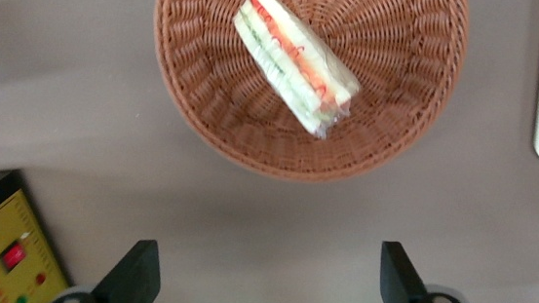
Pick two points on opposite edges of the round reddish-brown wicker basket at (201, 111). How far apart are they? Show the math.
Physical span ~ 28.9 cm
Edge pixels: (155, 33), (467, 33)
Span in the image = 467 - 155 = 312 px
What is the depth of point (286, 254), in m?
0.524
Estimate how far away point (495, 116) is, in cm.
44.0
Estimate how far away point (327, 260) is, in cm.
52.7
